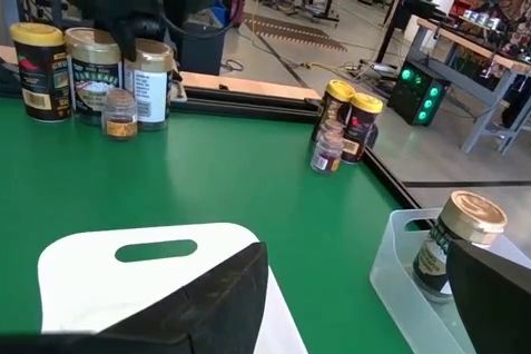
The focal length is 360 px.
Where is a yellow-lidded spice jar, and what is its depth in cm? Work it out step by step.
Location: (38, 38)
Opposite edges: (34, 23), (54, 120)
Apparent size = sqrt((54 - 34)^2 + (120 - 23)^2) = 99 px
True size: about 11.1 cm
Distance from the camera = focal length * true size / apparent size = 360 * 11.1 / 99 = 40.4 cm
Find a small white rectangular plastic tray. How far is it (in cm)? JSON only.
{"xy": [429, 323], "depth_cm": 31.5}
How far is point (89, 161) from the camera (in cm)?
42.0
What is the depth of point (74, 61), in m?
0.428
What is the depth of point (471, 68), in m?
3.529
